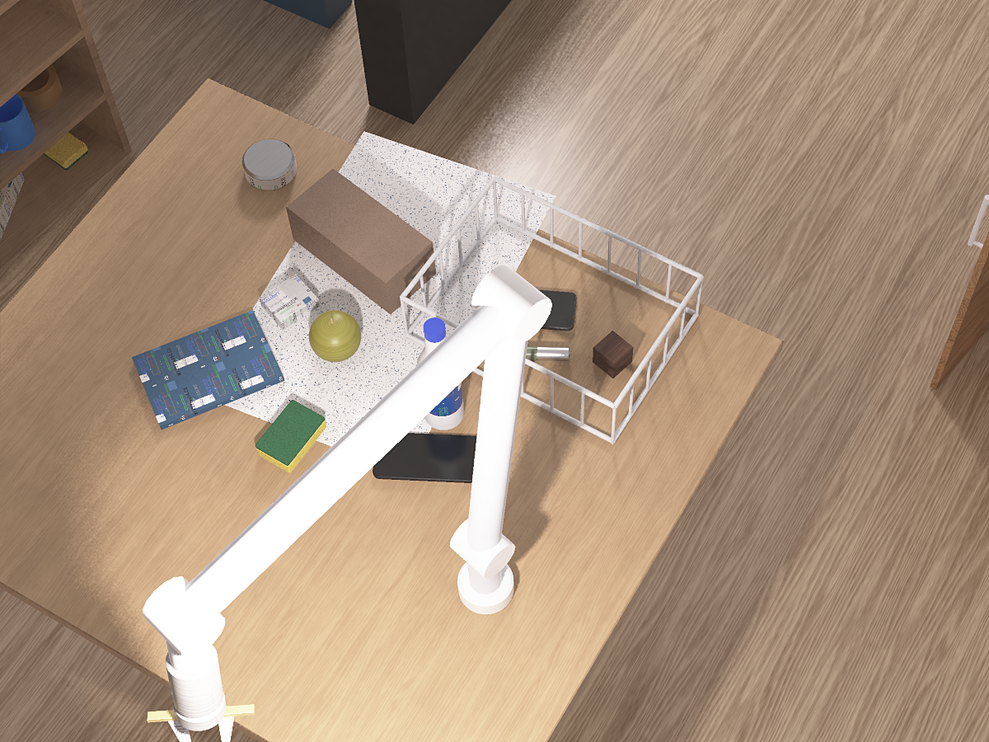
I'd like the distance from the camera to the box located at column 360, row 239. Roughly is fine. 8 feet
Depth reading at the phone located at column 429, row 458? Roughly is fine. 8 feet
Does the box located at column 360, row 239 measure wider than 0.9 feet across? No
